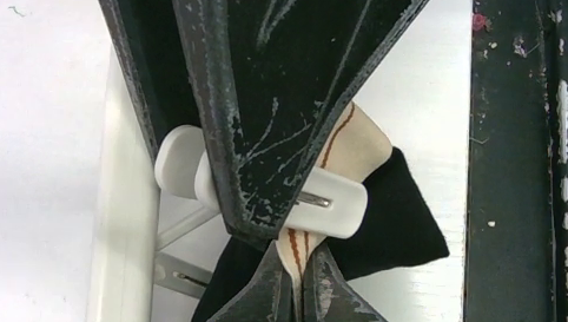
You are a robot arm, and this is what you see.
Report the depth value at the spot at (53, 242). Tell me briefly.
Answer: Roughly 291 millimeters.
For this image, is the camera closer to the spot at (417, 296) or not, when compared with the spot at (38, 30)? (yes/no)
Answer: yes
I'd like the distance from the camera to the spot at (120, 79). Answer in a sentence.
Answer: That's 110 millimeters.
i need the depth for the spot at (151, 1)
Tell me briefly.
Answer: 93 millimeters, roughly.
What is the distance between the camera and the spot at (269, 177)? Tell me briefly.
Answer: 95 millimeters, roughly.
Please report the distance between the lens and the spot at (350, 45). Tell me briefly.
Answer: Looks like 98 millimeters.
